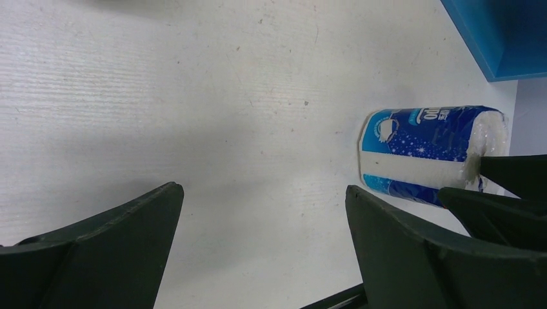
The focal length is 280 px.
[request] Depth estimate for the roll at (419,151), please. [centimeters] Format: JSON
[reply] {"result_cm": 26.5}
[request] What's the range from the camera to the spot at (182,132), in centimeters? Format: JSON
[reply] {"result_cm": 21.7}
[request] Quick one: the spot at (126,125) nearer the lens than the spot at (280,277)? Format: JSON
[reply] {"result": true}
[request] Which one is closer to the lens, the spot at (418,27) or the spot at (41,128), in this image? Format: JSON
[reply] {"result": "spot at (41,128)"}
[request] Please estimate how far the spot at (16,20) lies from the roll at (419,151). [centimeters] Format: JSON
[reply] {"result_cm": 31.5}
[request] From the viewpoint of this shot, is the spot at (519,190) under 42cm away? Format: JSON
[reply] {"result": true}
